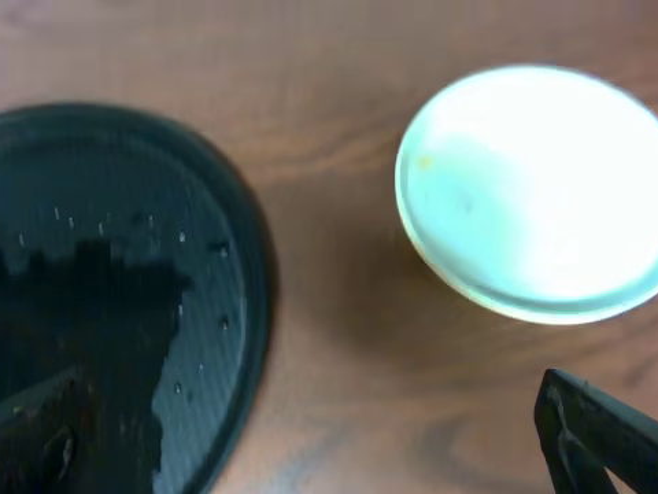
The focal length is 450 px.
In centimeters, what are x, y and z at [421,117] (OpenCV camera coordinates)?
(6.4, -9.0, 31.3)

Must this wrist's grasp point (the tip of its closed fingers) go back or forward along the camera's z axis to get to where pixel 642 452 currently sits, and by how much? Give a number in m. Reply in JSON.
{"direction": "back", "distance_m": 0.027}

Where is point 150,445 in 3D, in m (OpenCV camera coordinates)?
(-0.108, 0.120, 0.263)

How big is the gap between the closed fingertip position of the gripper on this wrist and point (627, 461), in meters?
0.056

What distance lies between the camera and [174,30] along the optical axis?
0.403 metres

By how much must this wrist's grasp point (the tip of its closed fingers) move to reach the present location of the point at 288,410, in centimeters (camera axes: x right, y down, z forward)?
(-2.1, 6.5, 17.4)

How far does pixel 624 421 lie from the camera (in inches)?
2.86

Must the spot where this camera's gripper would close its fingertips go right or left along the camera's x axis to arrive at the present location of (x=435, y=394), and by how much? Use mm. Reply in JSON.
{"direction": "right", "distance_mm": 67}

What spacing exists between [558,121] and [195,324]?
0.294 metres

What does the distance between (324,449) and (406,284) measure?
0.114 metres

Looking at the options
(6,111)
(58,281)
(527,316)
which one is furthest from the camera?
(6,111)

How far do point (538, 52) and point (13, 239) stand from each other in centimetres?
44.0

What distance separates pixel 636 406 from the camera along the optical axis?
260 mm

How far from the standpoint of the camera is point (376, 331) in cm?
28.5

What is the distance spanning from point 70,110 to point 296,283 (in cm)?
23.4

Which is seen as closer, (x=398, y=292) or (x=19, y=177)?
(x=398, y=292)

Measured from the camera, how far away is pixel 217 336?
0.944ft

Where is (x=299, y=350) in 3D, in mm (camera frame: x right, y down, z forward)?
(-19, 66, 283)

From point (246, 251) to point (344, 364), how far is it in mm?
101

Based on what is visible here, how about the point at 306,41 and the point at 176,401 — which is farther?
the point at 306,41

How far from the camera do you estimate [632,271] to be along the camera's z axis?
28.4 centimetres

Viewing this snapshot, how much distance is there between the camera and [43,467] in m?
0.080

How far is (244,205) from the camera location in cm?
31.7

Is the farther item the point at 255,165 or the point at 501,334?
the point at 255,165

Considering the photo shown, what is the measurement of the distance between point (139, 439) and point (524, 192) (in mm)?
298

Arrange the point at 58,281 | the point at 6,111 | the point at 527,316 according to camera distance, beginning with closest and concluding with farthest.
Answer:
the point at 527,316 → the point at 58,281 → the point at 6,111

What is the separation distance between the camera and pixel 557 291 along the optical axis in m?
0.284
